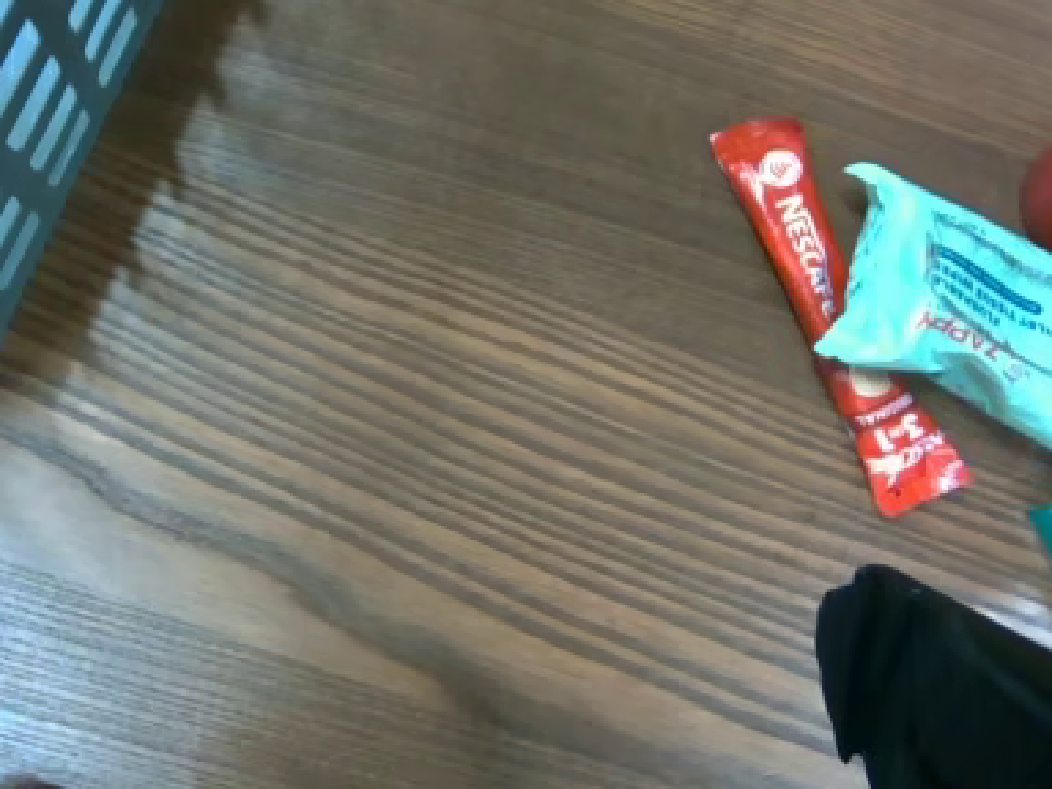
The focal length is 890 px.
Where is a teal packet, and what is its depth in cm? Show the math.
Pixel: (979, 313)
Opposite edges: (959, 392), (1026, 242)
Size in the image = sqrt((1026 - 959)^2 + (392 - 242)^2) = 164 px
True size: about 6.0 cm
Distance = focal length * true size / size in the image = 890 * 6.0 / 164 = 32.6 cm
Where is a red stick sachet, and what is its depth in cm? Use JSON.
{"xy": [913, 461], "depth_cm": 31.7}
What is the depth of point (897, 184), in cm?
31.8
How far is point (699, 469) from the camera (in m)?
0.323
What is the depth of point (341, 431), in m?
0.319
